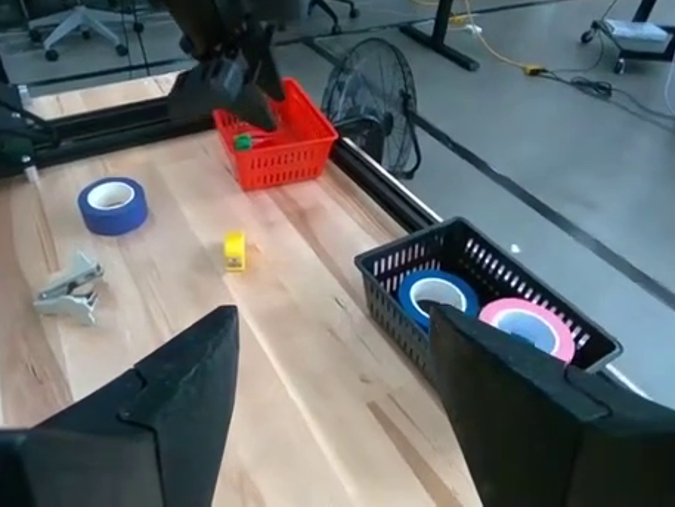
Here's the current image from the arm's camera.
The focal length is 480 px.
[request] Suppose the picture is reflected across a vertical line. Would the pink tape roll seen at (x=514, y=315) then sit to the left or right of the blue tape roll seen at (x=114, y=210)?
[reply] left
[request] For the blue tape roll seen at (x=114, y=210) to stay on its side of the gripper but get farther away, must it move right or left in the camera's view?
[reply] left
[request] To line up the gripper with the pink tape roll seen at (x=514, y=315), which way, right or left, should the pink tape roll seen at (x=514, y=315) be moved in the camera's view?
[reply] left
